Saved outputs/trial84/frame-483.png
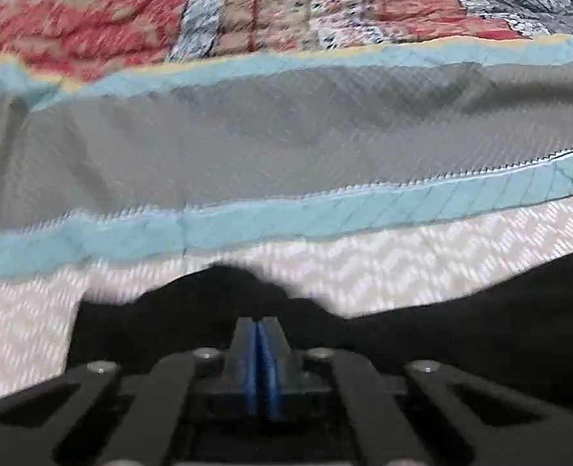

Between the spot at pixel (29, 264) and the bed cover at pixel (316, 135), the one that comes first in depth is the spot at pixel (29, 264).
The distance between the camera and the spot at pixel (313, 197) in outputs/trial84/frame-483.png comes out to 0.525 metres.
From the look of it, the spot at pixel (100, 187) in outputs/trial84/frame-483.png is 0.550 metres from the camera.
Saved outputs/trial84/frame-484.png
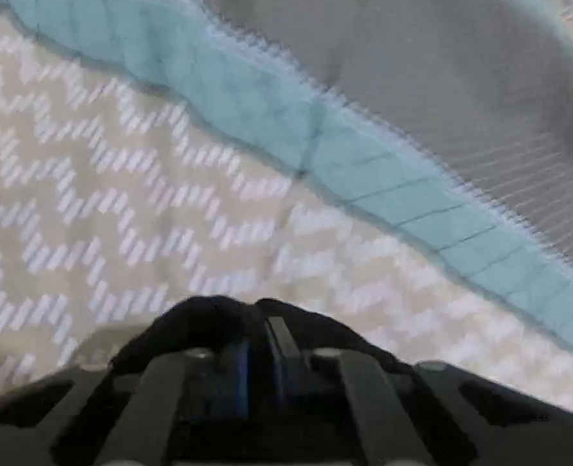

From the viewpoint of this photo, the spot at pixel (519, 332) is 0.327 metres away.
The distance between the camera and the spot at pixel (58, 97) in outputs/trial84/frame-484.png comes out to 0.254 metres.
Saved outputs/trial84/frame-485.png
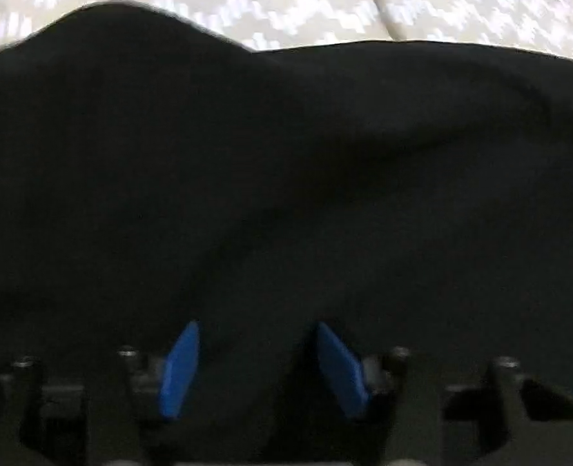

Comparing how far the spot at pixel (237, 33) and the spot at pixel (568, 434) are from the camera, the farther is the spot at pixel (237, 33).
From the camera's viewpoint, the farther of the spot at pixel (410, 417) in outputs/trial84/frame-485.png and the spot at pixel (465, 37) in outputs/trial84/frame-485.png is the spot at pixel (465, 37) in outputs/trial84/frame-485.png.
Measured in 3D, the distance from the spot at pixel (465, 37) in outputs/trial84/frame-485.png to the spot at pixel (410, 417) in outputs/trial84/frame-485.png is 0.264 metres.
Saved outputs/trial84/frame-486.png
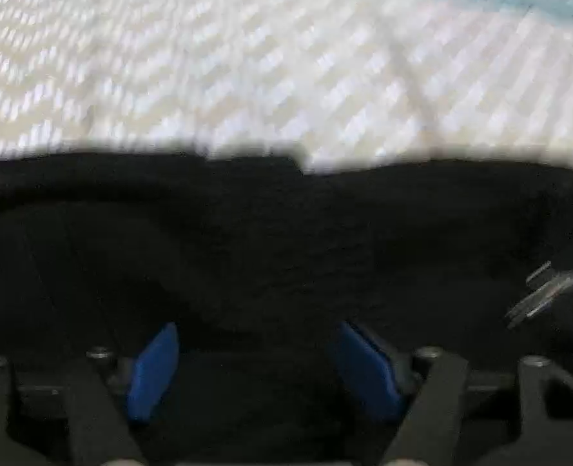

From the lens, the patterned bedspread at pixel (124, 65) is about 0.289 metres away.
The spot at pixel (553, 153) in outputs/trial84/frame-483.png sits 0.553 metres from the camera.
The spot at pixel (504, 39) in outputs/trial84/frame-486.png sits 0.406 metres from the camera.
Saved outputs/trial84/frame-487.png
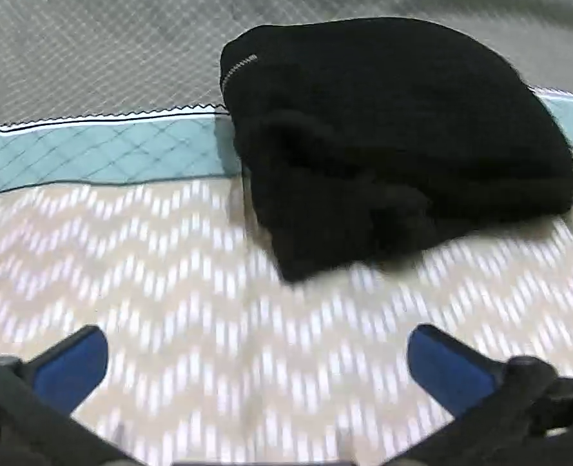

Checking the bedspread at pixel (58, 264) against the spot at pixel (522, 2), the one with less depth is the bedspread at pixel (58, 264).
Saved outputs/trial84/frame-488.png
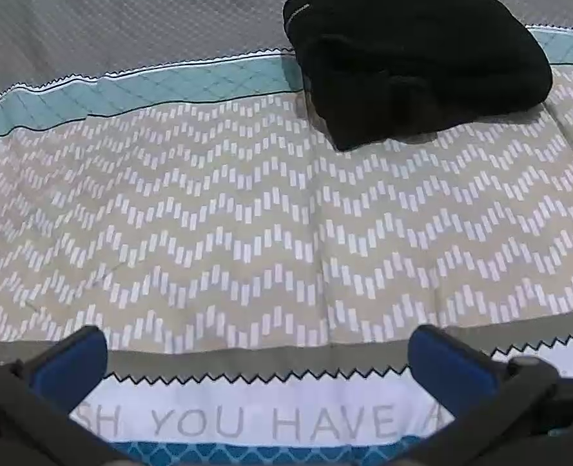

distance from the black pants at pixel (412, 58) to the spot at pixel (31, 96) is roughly 0.434 metres
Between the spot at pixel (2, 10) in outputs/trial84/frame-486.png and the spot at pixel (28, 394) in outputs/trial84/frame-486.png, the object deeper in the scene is the spot at pixel (2, 10) in outputs/trial84/frame-486.png.
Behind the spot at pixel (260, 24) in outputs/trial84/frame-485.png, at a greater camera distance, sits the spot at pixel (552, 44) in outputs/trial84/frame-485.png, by 0.071 metres.
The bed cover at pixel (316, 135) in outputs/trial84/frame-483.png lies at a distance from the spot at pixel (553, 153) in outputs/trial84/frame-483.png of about 0.319 metres.
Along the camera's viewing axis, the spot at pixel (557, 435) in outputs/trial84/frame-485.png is 0.064 metres out.
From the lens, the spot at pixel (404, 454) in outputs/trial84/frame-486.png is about 0.065 metres away.
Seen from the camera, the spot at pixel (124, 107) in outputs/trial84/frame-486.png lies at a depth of 0.271 metres.
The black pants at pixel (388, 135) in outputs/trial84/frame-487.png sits 0.275 metres from the camera.
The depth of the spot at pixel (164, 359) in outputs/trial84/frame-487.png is 0.237 metres.
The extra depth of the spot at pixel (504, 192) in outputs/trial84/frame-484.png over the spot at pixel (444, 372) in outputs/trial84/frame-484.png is 0.298 metres.
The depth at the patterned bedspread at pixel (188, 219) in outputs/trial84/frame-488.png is 0.346 metres.
